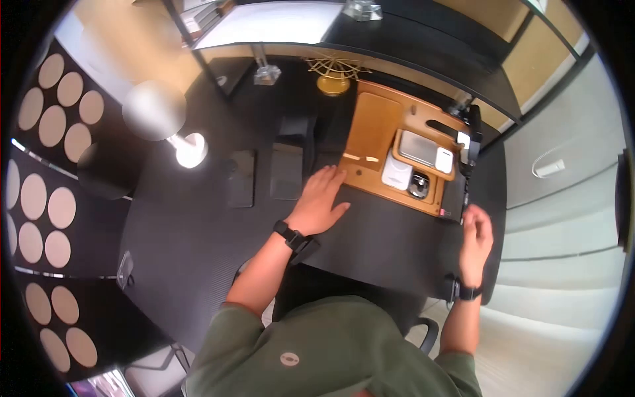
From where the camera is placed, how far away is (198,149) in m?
0.492

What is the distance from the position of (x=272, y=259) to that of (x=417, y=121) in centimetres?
41.0

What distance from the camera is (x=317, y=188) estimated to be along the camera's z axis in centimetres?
43.3

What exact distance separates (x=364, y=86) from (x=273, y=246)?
35.2 cm

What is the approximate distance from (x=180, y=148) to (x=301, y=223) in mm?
439

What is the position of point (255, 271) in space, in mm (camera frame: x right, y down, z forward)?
(-123, 135, 357)

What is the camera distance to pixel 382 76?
22.10 inches

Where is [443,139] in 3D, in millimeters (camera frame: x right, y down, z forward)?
(279, -137, 388)

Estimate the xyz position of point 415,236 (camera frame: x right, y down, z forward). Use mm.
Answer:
(232, 89, 455)

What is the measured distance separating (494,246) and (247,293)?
634 mm

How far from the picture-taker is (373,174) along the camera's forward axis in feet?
1.509

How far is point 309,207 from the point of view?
15.86 inches

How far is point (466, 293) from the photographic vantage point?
0.301 meters

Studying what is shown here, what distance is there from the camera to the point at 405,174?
1.471 feet

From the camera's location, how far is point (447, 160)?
38.8cm

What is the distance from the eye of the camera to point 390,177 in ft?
1.484
